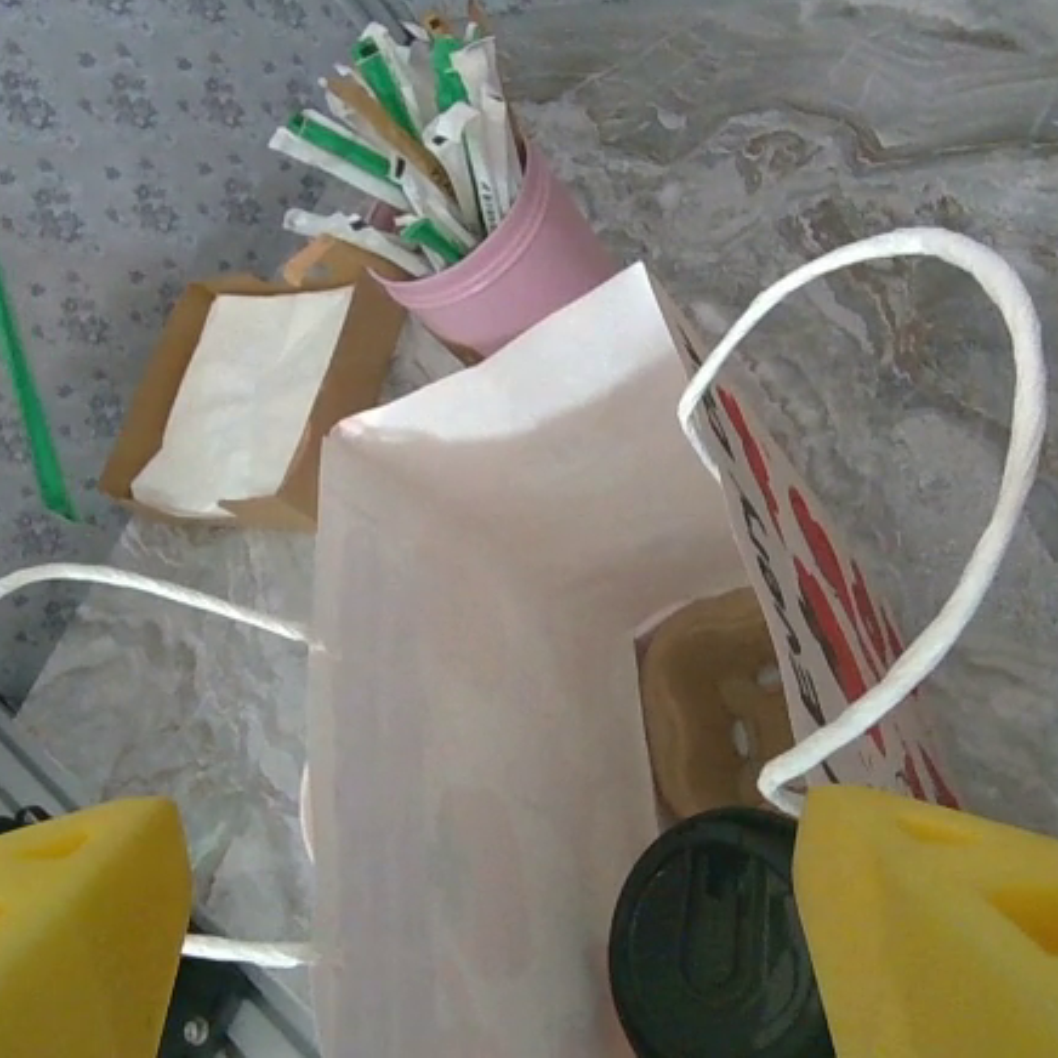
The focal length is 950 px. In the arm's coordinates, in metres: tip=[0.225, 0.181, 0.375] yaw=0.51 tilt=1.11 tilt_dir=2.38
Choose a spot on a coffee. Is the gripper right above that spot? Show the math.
Coffee: pixel (717, 952)
Spot straight below the gripper: (995, 1023)
Offset right in the picture ≈ -0.055 m
Offset up in the picture ≈ 0.015 m
Picture right, in the arm's axes = (cos(yaw), sin(yaw)) = (cos(0.51), sin(0.51)) = (0.873, 0.488)
Picture up, in the arm's axes = (-sin(yaw), cos(yaw)) = (-0.488, 0.873)
Move = offset right × picture right + offset up × picture up = -0.055 × (0.873, 0.488) + 0.015 × (-0.488, 0.873) = (-0.055, -0.014) m
Target = tip + move = (0.225, 0.181) + (-0.055, -0.014) = (0.170, 0.167) m
Distance to move = √((-0.055)² + (-0.014)²) = 0.057 m
Lined up (within 0.02 m)? 0.057 ≥ 0.02, so no
